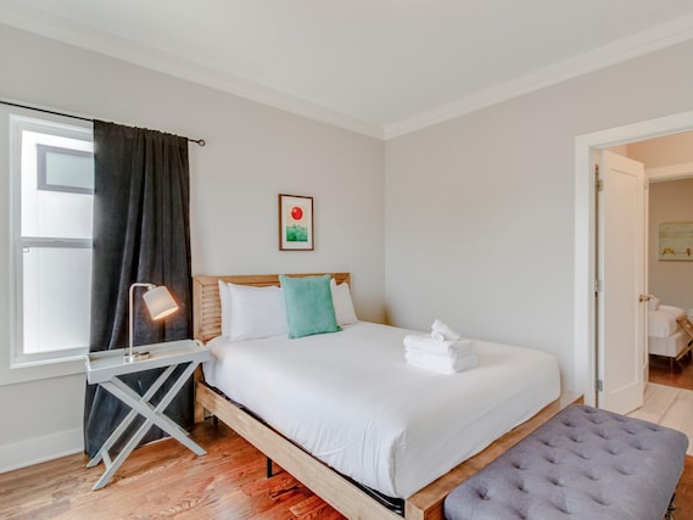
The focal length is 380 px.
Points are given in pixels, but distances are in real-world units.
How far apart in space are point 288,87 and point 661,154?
13.6ft

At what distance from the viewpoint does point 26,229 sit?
8.07 ft

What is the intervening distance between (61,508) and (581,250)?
3.49 meters

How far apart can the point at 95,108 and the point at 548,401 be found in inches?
134

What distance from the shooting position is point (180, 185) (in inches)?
111

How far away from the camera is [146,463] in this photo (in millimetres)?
2415

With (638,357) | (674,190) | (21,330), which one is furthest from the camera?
(674,190)

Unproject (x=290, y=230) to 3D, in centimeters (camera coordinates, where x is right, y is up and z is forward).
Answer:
(-51, 27, 351)

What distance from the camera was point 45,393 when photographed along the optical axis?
2.45 meters

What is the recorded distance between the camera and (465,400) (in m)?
1.66

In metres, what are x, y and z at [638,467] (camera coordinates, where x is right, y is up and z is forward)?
(1.16, -0.82, 1.45)

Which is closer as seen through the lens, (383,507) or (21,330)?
(383,507)

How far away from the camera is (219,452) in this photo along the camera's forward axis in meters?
2.51

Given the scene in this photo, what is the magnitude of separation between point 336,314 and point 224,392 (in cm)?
115

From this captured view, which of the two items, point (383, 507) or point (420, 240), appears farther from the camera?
point (420, 240)

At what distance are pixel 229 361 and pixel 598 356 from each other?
2.66m

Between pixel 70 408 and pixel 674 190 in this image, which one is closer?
pixel 70 408

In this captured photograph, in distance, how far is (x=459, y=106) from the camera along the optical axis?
3.43 metres

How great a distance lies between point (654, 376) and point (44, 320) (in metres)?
5.43

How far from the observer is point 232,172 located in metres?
3.16

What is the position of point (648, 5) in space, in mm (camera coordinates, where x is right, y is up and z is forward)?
(1730, 1457, 2082)

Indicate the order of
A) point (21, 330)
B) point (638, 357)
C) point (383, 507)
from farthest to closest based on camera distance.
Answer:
point (638, 357)
point (21, 330)
point (383, 507)

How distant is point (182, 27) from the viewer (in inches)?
95.9
